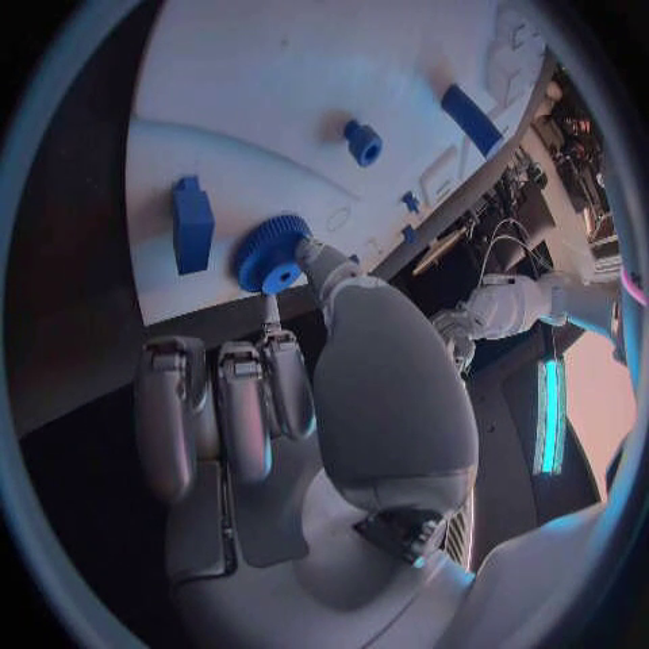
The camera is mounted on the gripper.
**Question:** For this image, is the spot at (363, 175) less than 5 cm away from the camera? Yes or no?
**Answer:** no

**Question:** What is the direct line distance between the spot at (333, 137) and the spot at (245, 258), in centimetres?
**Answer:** 7.8

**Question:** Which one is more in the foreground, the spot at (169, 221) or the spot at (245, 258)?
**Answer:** spot at (169, 221)

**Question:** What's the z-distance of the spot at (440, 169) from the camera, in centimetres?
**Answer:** 14.8

